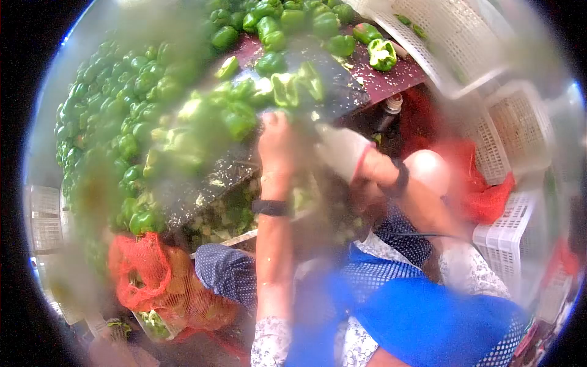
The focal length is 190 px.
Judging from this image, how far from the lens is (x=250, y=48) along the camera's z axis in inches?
18.65

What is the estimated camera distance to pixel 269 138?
0.31 m

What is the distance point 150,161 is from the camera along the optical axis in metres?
0.41

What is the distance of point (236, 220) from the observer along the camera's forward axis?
0.52 meters

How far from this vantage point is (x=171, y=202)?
42.7cm

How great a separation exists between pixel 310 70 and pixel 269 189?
30.6 cm

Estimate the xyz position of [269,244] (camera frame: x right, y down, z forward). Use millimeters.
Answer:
(-67, 90, 294)

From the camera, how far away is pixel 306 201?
49.8 cm

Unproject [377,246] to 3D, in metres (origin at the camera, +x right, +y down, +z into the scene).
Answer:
(0.163, 0.138, 0.419)

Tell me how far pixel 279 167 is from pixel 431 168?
0.29 metres

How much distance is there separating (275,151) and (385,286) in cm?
28.6

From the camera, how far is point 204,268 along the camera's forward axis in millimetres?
355

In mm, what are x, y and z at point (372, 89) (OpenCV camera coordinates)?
(165, -267, 432)

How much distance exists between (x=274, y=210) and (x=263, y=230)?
40 millimetres

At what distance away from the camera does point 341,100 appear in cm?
42.2

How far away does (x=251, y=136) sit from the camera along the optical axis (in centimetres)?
41.8
